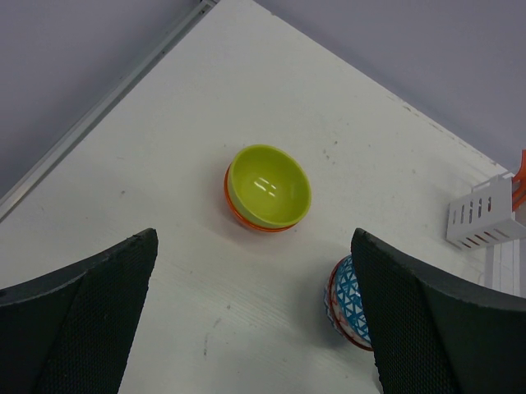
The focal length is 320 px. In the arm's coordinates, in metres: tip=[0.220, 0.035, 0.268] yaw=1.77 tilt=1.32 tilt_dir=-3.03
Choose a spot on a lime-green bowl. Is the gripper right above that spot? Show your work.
Lime-green bowl: pixel (269, 189)
Going straight down, the gripper lands at: (185, 316)
Gap right in the picture ≈ 0.090 m
Gap up in the picture ≈ 0.163 m
Picture right, in the arm's axes = (cos(yaw), sin(yaw)) = (cos(1.77), sin(1.77)) = (-0.198, 0.980)
Picture up, in the arm's axes = (-sin(yaw), cos(yaw)) = (-0.980, -0.198)
Move = gap right × picture right + gap up × picture up = 0.090 × (-0.198, 0.980) + 0.163 × (-0.980, -0.198) = (-0.178, 0.056) m
Goal = tip + move = (0.220, 0.035) + (-0.178, 0.056) = (0.042, 0.091) m
Length of the move = √((-0.178)² + 0.056²) = 0.187 m
Lined up (within 0.02 m)? 0.187 ≥ 0.02, so no
